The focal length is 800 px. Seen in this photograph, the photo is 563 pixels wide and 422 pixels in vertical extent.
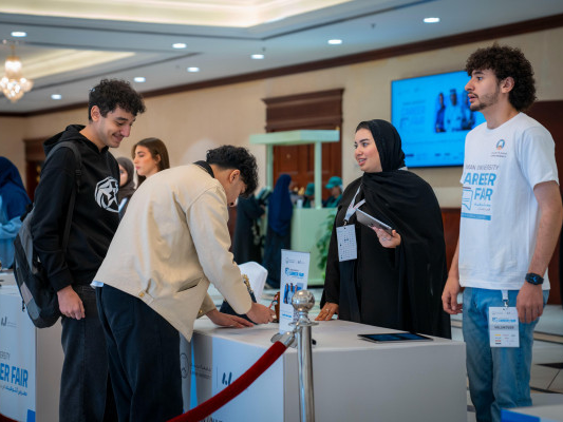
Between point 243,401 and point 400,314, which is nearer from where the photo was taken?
point 243,401

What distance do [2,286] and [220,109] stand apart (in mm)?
10305

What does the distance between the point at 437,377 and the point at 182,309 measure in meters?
0.84

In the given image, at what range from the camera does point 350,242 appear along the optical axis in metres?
3.25

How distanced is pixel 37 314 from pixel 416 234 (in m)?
1.52

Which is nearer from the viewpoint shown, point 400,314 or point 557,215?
point 557,215

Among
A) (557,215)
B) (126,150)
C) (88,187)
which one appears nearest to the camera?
(557,215)

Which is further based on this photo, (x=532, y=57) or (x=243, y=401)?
(x=532, y=57)

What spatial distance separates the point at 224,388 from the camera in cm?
250

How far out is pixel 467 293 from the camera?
2.75m

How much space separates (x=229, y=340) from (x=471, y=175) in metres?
0.99

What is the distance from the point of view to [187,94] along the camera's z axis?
1501 centimetres

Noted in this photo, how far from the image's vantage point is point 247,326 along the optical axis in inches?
115

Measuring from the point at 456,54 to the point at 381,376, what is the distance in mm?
8064

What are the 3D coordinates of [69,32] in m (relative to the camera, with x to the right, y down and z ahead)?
(-2.56, -2.16, 9.59)

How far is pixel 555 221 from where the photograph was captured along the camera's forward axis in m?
2.47

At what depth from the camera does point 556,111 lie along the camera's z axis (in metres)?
8.49

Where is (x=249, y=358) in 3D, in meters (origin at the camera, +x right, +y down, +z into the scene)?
(-0.10, 0.46, 2.50)

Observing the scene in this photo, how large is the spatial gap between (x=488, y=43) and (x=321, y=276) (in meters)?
3.57

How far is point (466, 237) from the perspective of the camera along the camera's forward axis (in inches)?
107

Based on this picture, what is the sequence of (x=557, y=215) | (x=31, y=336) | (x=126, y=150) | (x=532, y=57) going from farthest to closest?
(x=126, y=150) → (x=532, y=57) → (x=31, y=336) → (x=557, y=215)

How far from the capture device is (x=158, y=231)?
8.35ft

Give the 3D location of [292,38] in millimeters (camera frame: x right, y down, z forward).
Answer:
(134, -2189, 10087)
